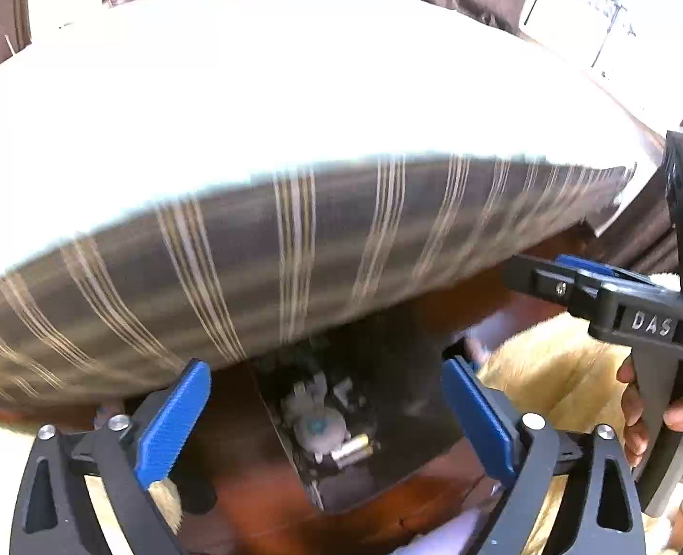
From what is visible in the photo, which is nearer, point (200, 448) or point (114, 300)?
point (114, 300)

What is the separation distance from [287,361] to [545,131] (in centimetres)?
43.9

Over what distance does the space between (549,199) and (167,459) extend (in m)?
0.290

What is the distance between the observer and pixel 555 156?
0.521ft

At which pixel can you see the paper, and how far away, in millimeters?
(318, 428), 412 millimeters

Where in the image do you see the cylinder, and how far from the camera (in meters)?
(352, 447), 0.408 meters

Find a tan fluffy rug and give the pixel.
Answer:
(562,377)

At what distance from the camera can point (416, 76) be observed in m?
0.099

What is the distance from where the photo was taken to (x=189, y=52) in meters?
0.064

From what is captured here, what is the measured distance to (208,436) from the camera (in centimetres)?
41.3

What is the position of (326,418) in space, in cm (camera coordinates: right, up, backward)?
(-2.2, -21.8, -42.1)

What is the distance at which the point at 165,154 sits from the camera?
70mm

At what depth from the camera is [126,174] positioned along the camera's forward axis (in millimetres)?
66

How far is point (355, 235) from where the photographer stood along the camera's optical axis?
0.128m

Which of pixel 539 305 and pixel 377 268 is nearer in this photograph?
pixel 377 268

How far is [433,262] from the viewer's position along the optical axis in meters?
0.184

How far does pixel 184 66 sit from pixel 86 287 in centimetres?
8.4

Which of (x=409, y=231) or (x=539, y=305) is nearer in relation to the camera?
(x=409, y=231)

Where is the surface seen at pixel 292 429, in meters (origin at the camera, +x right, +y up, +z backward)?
(-0.073, -0.234, -0.407)
